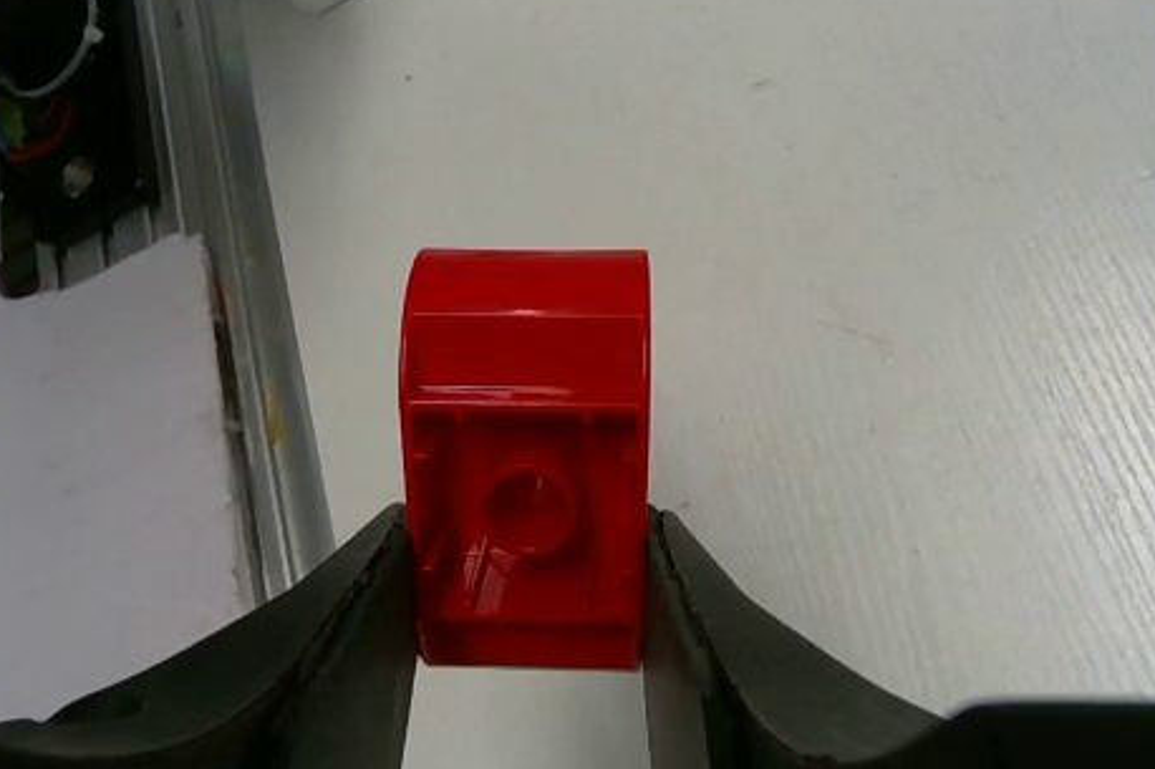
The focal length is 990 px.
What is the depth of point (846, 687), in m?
0.08
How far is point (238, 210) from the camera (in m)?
0.43
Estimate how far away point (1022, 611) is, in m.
0.27
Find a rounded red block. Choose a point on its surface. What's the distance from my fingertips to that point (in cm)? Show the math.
Where the fingertips would meet: at (533, 533), depth ≈ 14.9 cm
Rounded red block: at (520, 344), depth ≈ 12.9 cm
Forward = object depth − fingertip depth = 12.9 − 14.9 = -2.0 cm
Right of the fingertips ≈ -0.1 cm
Down from the fingertips ≈ -2.7 cm
Straight-line distance = √(forward² + right² + down²) = √((-2.0)² + (-0.1)² + (-2.7)²) = 3.4 cm
